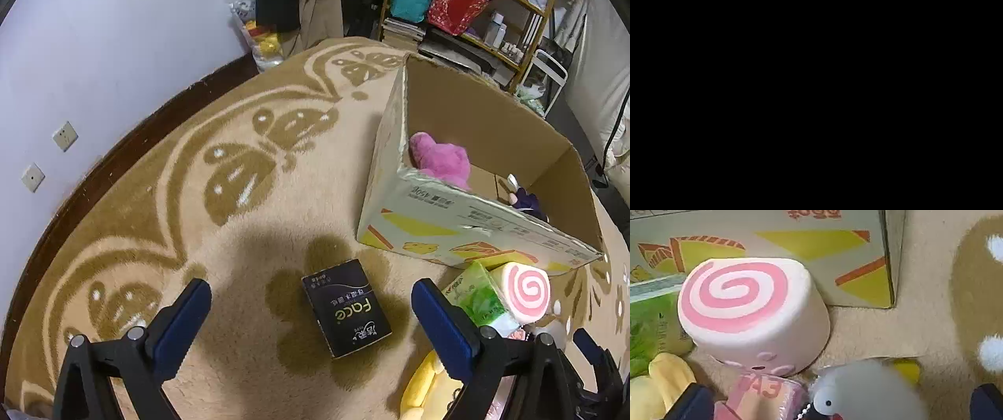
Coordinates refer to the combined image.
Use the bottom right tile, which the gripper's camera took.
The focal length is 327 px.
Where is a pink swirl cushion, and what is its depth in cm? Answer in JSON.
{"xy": [754, 309], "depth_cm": 15.3}
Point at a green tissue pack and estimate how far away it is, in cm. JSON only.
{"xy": [632, 330], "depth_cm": 15.5}
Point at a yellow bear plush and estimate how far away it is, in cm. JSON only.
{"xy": [632, 410], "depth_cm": 14.4}
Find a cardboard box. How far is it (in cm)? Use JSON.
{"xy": [791, 219], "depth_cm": 14.4}
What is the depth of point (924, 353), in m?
0.177
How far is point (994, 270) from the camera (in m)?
0.196
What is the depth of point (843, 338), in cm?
19.3
